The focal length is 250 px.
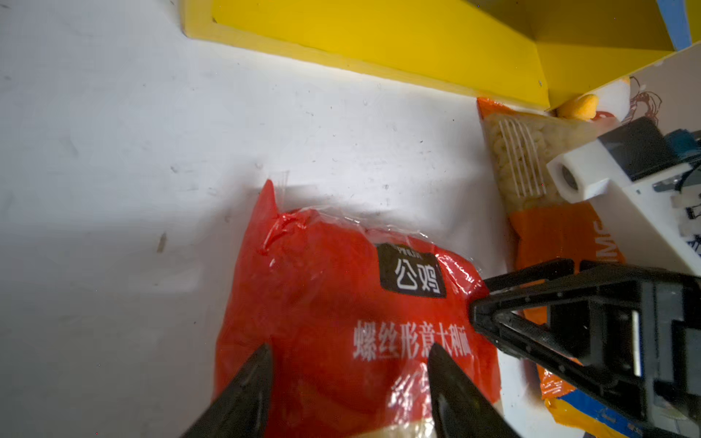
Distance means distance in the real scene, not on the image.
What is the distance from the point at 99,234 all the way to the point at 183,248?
2.8 centimetres

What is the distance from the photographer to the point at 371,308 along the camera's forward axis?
105 millimetres

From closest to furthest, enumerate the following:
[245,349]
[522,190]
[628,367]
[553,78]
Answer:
[245,349], [628,367], [522,190], [553,78]

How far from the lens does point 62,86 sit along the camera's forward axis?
0.098 metres

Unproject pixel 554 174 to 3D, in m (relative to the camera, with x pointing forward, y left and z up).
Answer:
(0.173, -0.145, 0.026)

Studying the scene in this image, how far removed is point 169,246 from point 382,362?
101mm

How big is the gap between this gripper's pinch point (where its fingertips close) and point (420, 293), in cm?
5.0

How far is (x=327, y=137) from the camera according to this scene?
6.34 inches

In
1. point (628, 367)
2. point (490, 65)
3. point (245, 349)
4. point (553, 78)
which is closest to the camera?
point (245, 349)

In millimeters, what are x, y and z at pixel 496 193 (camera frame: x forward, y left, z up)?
(271, -162, 21)

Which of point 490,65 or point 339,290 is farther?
point 490,65

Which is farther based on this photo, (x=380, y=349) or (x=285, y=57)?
(x=285, y=57)

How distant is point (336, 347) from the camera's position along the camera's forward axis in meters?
0.093

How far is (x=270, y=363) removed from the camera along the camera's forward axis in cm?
9.0

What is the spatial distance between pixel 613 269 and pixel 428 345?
107 millimetres

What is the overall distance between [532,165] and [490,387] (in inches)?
8.24

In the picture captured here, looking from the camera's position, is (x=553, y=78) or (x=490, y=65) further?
(x=553, y=78)

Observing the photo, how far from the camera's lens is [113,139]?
10.3cm

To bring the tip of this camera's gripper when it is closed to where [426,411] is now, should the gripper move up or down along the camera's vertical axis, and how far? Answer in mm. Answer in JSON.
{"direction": "down", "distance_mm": 26}

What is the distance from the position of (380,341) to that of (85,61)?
6.49 inches

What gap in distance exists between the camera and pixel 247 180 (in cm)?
12.9

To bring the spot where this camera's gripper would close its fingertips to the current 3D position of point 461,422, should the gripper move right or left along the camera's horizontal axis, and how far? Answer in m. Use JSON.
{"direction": "right", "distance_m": 0.032}

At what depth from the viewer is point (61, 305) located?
0.088 metres

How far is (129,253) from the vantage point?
10.0 centimetres

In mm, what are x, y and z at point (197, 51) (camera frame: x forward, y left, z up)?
(127, 78, 78)

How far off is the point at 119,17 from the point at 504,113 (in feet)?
1.075

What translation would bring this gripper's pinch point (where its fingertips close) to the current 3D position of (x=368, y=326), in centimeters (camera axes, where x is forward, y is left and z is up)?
(0.7, -0.9, 0.8)
